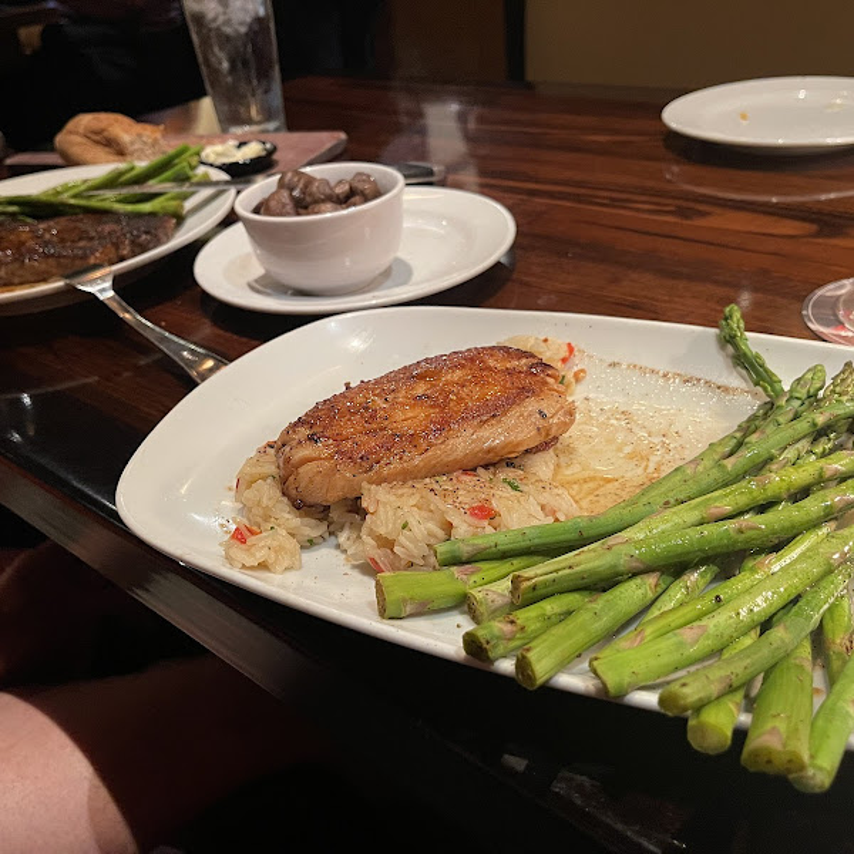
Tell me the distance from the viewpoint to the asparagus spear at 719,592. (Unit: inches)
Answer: 17.1
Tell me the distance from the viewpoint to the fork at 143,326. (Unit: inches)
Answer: 25.8
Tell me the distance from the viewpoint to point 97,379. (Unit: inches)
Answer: 25.5
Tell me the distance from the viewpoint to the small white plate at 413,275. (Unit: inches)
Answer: 27.6
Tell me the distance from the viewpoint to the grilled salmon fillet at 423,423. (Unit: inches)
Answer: 20.3
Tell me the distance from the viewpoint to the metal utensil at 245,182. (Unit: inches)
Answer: 31.8
